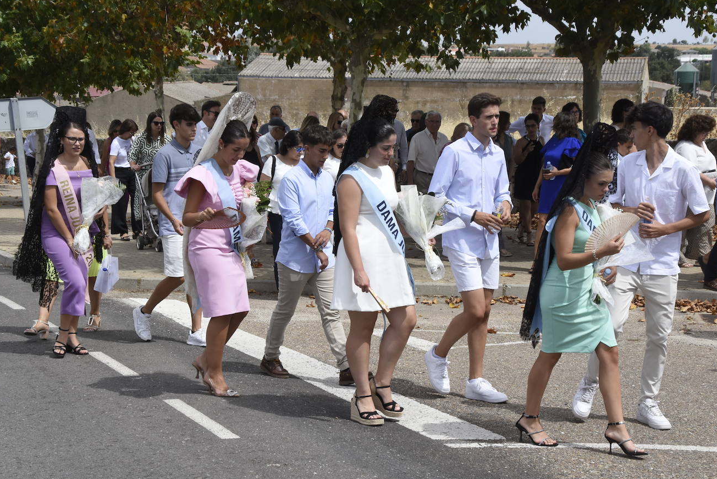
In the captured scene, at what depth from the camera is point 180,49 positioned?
64.6 feet

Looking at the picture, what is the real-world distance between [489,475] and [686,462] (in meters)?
1.20

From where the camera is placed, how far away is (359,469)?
528 cm

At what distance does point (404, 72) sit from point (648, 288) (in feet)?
169

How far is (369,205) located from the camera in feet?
19.8

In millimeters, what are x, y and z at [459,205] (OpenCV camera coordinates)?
(711, -237, 6649)

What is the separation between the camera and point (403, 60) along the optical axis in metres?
16.9

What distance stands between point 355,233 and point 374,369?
1.95m

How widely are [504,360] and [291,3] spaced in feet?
25.8

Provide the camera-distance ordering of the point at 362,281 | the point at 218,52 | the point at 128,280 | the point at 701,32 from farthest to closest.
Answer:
the point at 218,52 > the point at 701,32 > the point at 128,280 > the point at 362,281

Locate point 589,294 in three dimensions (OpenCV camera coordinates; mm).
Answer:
(1356, 325, 5587)

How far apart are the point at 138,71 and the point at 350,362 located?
649 inches

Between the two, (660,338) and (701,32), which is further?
(701,32)

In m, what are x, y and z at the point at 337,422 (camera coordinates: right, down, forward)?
(-0.14, 1.20, 6.21)

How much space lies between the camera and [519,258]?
540 inches

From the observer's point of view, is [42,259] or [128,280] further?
[128,280]

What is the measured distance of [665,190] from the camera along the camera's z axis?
6.20 metres

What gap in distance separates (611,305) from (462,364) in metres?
2.33

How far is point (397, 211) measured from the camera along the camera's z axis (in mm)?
6291

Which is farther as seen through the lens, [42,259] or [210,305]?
[42,259]

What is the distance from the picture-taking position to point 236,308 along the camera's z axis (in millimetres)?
6635

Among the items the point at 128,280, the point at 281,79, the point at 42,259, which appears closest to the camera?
the point at 42,259

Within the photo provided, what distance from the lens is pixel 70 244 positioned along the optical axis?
786cm
